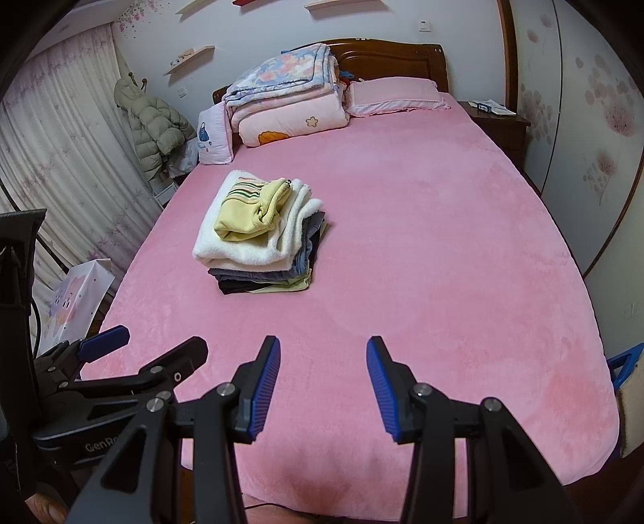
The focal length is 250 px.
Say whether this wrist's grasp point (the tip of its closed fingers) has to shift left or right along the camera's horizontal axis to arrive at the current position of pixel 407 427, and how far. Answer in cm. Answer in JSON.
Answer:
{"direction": "right", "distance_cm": 2.4}

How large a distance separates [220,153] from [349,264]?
115.4 cm

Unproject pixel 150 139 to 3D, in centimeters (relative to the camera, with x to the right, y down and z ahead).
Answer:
(-128.7, -102.6, 128.0)

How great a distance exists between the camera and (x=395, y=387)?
0.257 ft

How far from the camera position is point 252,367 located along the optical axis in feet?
0.297

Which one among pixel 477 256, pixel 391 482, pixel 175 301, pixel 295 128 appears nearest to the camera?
pixel 391 482

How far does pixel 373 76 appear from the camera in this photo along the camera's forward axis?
49.01 inches

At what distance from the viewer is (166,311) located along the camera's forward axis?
0.673 metres

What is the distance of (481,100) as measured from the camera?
1.226 metres

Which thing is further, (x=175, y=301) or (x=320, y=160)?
(x=320, y=160)

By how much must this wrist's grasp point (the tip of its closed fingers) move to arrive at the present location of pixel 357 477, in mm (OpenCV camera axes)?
(56, 297, 181)

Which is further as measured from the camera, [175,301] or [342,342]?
[175,301]

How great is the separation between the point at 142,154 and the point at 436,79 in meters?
2.210

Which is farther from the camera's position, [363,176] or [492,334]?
[363,176]

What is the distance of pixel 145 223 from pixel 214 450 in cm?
231.0

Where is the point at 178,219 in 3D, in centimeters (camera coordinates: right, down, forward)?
(-69.6, -28.0, 101.9)

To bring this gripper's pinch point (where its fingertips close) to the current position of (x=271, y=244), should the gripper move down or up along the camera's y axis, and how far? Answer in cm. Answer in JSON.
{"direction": "up", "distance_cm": 10.6}

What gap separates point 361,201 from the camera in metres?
0.737

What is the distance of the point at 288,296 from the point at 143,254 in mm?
871

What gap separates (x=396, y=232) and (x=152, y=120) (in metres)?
1.879

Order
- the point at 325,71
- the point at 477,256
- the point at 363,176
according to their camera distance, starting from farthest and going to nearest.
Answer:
1. the point at 325,71
2. the point at 363,176
3. the point at 477,256

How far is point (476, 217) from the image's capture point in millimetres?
583

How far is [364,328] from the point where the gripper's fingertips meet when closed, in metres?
0.376

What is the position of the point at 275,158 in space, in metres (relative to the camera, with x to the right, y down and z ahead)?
(-0.234, -0.588, 1.100)

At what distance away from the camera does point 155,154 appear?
54.37 inches

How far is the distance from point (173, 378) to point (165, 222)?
1.244 m

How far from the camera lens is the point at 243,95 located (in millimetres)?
1015
